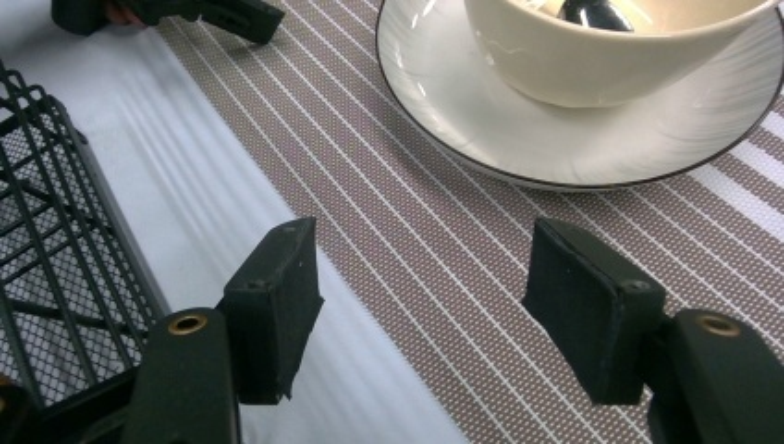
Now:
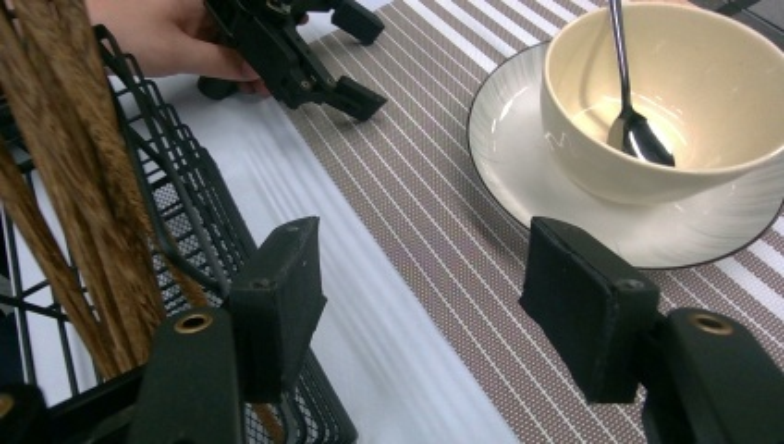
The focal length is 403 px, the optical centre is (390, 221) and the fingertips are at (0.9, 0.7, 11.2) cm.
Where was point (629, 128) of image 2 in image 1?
[577, 2]
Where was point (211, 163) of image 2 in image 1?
[63, 117]
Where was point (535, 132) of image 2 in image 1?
[467, 35]
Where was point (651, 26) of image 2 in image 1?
out of view
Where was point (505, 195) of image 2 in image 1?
[431, 114]
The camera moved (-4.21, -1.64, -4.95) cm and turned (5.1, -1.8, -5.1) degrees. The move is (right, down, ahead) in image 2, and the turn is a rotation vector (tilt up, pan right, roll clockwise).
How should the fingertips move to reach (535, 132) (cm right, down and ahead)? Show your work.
Match in image 1: (467, 35)
Lens distortion: small
Corrected for the turn = (467, 35) rotated by (-5.1, 1.8, 5.1) degrees = (492, 84)
Shift in y = 84 - 132 = -48 px
Pixels from centre = 84 - 221 = -137 px
Depth = (focal length * move down - pixels from centre * move ahead) / shift = (403 * (-1.64) - (-137) * (-4.95)) / (-48) = (-660.92 - 678.15) / (-48) = -1339.07 / (-48) = 27.9 cm
Right of the camera = (x - centre x) * depth / focal length = (535 - 390) * 27.9 / 403 = 10.0 cm
Down from the camera = (y - centre y) * depth / focal length = (132 - 221) * 27.9 / 403 = -6.2 cm
From the fingertips = (right, down, depth) - fingertips = (10.0, -6.2, 27.9) - (0.9, 0.7, 11.2) = (9.1, -6.9, 16.7) cm
Between the fingers? no
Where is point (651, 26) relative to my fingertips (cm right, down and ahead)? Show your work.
Match in image 1: out of view, so can't triangulate
Depth ≈ 23.7 cm
Right of the camera ≈ 15.5 cm
Down from the camera ≈ -11.6 cm
From the fingertips = (right, down, depth) - fingertips = (15.5, -11.6, 23.7) - (0.9, 0.7, 11.2) = (14.6, -12.3, 12.5) cm
Between the fingers? no
